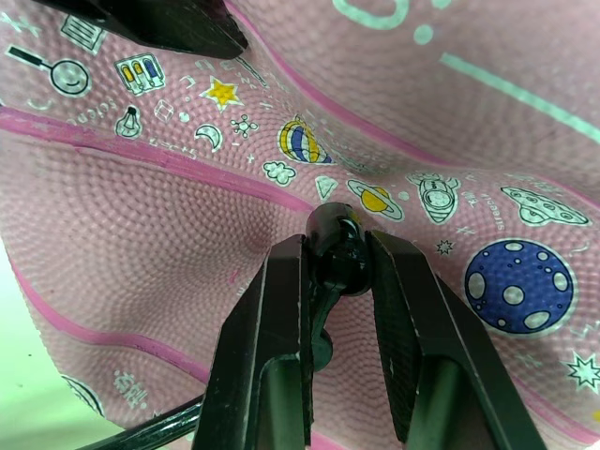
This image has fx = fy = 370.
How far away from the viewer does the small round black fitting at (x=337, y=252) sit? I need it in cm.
Around 8.8 cm.
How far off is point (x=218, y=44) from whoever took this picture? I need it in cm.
Around 7.1 cm.
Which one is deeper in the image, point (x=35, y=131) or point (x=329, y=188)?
Point (x=329, y=188).
